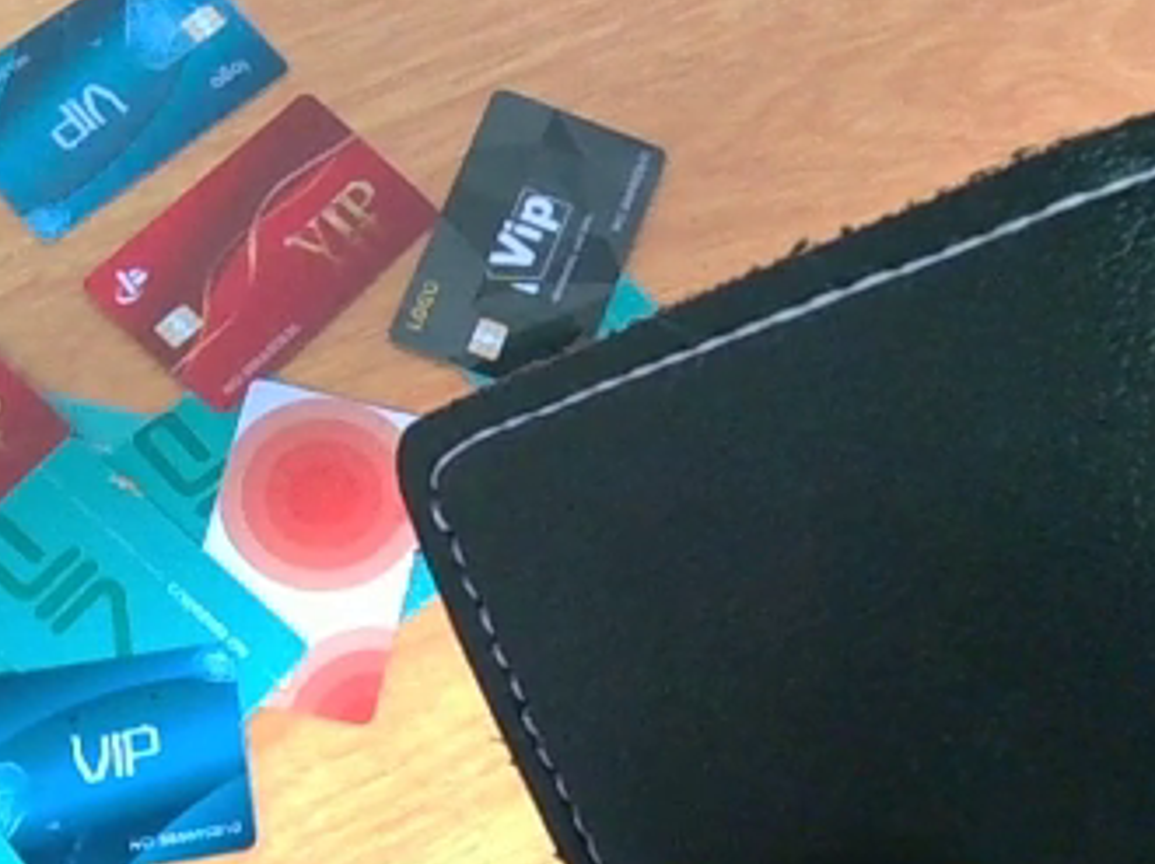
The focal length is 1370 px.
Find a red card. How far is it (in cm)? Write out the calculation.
Location: (260, 257)
Edges: (148, 352), (377, 151)
Size in pixels = √((377 − 148)² + (352 − 151)²) = 305 px
Physical size ≈ 8.6 cm
Depth = focal length × physical size / size in pixels = 1370 × 8.6 / 305 = 38.6 cm
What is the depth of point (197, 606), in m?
0.357
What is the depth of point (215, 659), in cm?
35.5
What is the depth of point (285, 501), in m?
0.366
